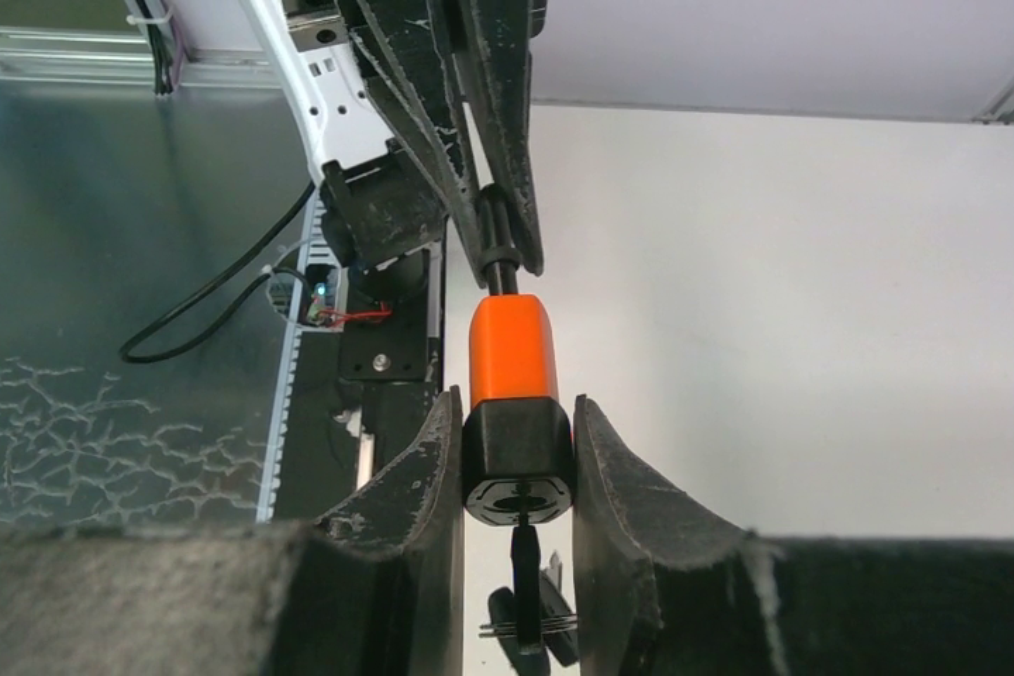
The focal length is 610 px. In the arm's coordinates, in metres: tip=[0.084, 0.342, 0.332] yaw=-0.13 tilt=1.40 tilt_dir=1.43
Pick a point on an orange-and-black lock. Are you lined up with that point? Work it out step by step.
Orange-and-black lock: pixel (513, 352)
Going straight down, the gripper lands at: (526, 407)
Error right in the image ≈ -0.004 m
Error up in the image ≈ 0.000 m
Image right, in the arm's axes = (cos(yaw), sin(yaw)) = (cos(-0.13), sin(-0.13)) = (0.992, -0.130)
Image up, in the arm's axes = (-sin(yaw), cos(yaw)) = (0.130, 0.992)
Move = error right × image right + error up × image up = -0.004 × (0.992, -0.130) + 0.000 × (0.130, 0.992) = (-0.004, 0.001) m
Goal = tip + move = (0.084, 0.342) + (-0.004, 0.001) = (0.080, 0.343) m
Length of the move = √((-0.004)² + 0.001²) = 0.004 m
Lined up (within 0.02 m)? 0.004 < 0.02, so yes
